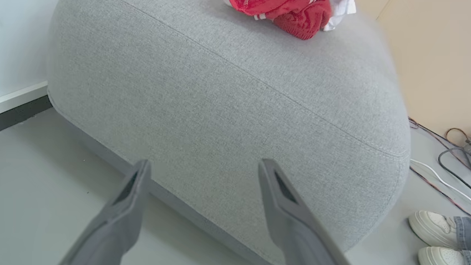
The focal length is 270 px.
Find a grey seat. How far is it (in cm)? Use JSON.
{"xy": [207, 88], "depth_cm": 31.7}
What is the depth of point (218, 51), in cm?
32.1
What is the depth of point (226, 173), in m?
0.34
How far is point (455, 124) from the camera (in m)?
1.21
